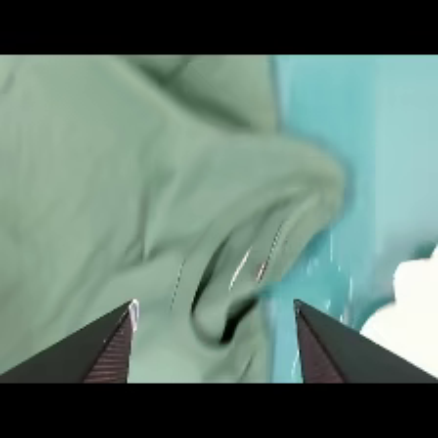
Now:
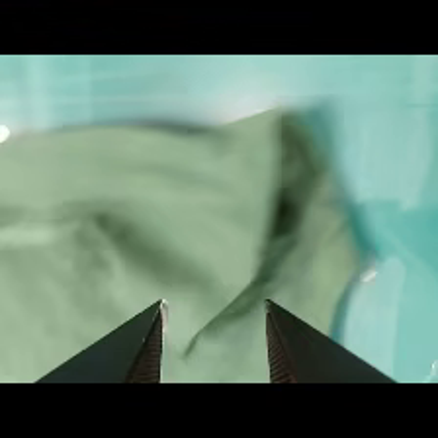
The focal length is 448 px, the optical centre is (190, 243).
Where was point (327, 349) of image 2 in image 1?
on the gripper
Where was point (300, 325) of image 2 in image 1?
on the gripper
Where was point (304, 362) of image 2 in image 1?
on the gripper
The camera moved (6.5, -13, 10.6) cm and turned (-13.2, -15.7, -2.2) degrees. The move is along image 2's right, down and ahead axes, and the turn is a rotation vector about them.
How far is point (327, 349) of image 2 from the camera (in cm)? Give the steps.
Match in image 1: it moves with the camera, so can't triangulate
Depth by eye ≈ 12.8 cm
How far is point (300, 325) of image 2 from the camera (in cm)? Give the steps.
Match in image 1: it moves with the camera, so can't triangulate
Depth by eye ≈ 14.7 cm
